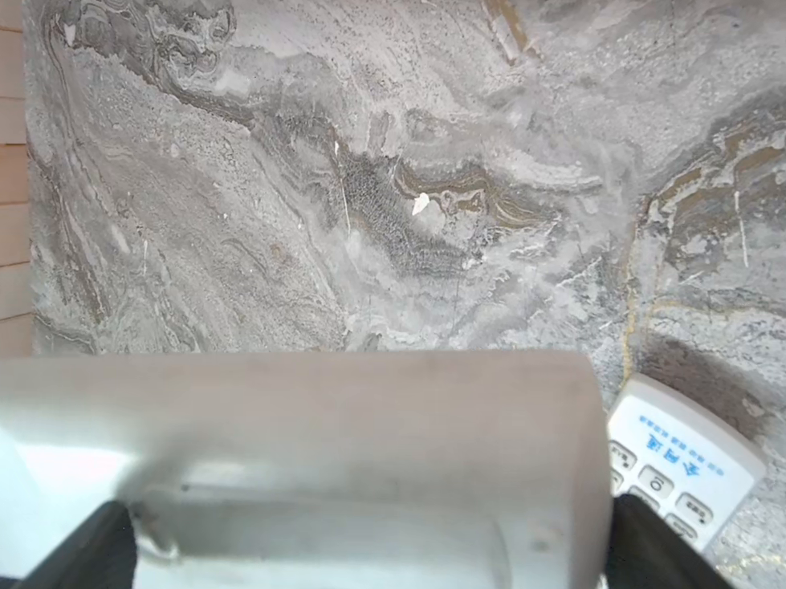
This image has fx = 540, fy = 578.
If I wanted my jaws lined up with the closed battery cover at pixel (321,550), how far would I slide sideways, in millimeters?

left: 5

